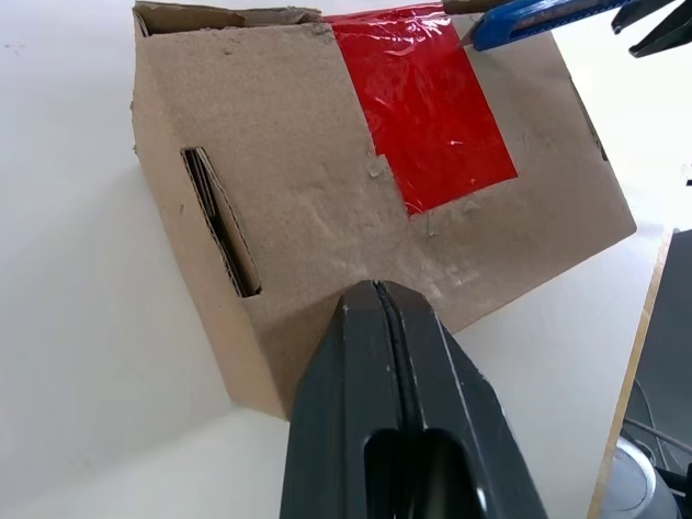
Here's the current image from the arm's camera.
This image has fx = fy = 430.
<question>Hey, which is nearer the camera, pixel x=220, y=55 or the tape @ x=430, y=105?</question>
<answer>Pixel x=220, y=55 is closest.</answer>
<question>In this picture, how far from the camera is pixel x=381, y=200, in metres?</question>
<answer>Pixel x=381, y=200 sits about 0.107 metres away.</answer>
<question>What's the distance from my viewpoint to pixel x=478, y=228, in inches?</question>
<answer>Roughly 4.6 inches from the viewpoint.</answer>
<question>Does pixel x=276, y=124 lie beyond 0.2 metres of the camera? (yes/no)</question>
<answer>No.</answer>
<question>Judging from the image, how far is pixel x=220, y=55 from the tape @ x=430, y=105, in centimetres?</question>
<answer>I get 5.7 centimetres.</answer>
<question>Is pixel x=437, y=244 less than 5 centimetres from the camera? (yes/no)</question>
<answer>No.</answer>
